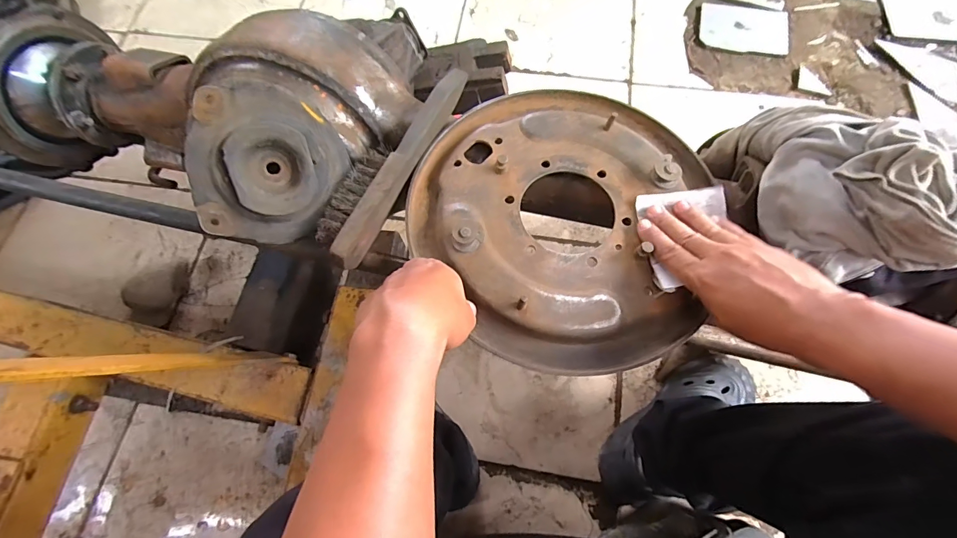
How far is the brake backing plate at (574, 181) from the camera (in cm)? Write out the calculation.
Edge pixels: (411, 181), (714, 181)
Physical span across the line of sight ≈ 29.4 cm
Span in the image = 714 − 411 = 303 px
Focal length ≈ 410 px
Distance from the camera = focal length × physical span ÷ span in the image = 410 × 29.4 ÷ 303 = 39.8 cm
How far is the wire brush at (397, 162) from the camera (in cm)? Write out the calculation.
Edge pixels: (460, 70), (339, 264)
Physical span across the line of sight ≈ 22.9 cm
Span in the image = √((460 − 339)² + (264 − 70)²) = 229 px
Distance from the camera = focal length × physical span ÷ span in the image = 410 × 22.9 ÷ 229 = 41.0 cm
